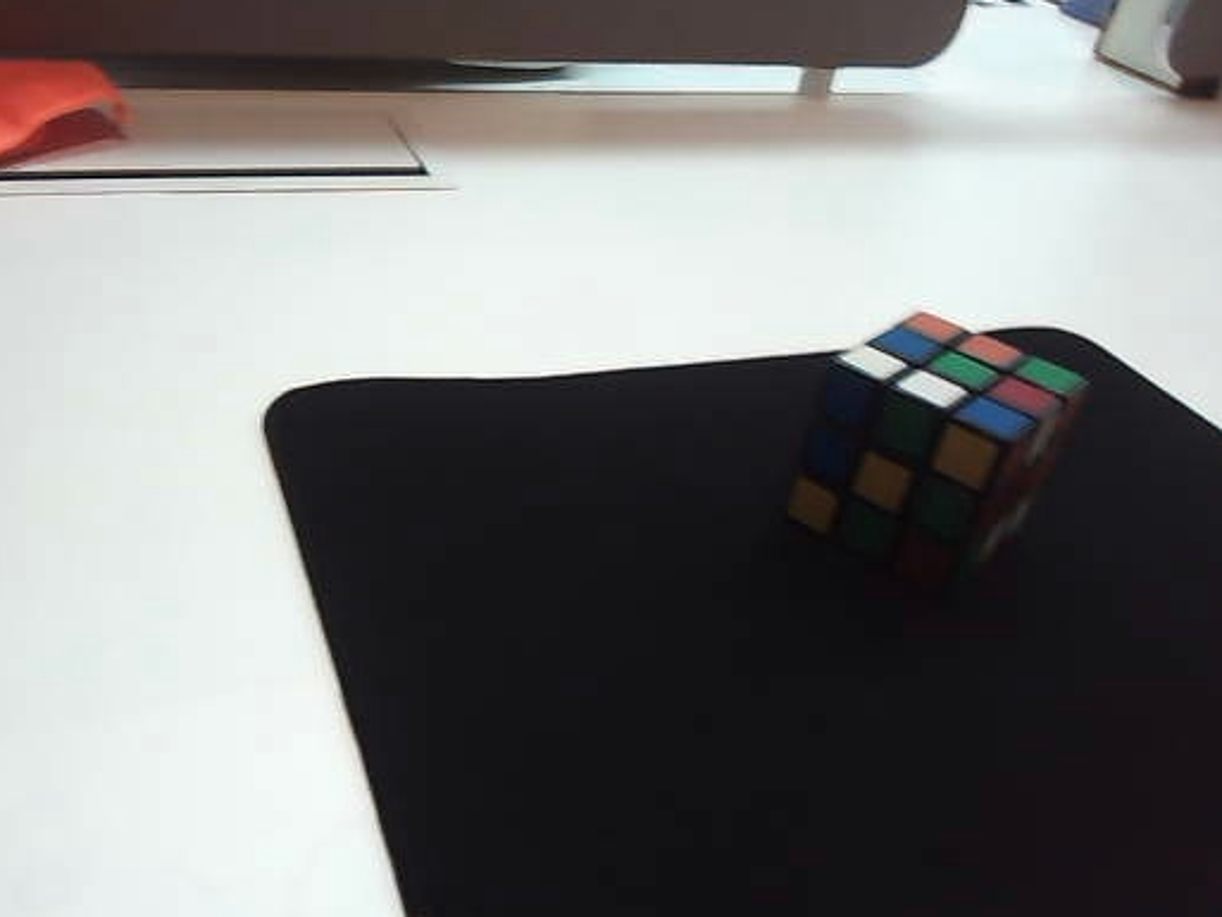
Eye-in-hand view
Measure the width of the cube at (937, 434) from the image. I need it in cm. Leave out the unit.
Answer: 7.6
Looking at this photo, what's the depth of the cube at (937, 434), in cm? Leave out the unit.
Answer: 30.2
